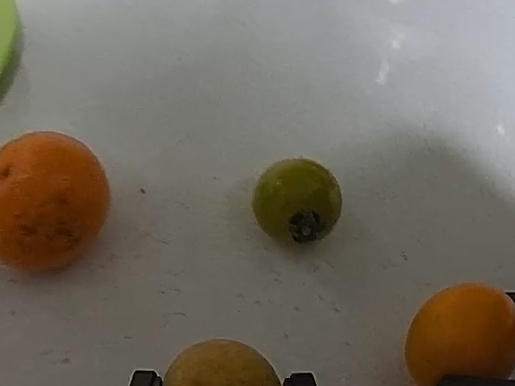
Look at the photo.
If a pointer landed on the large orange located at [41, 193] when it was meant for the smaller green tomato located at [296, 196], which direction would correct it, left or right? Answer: right
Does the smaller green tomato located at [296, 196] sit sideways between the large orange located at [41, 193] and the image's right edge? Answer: yes
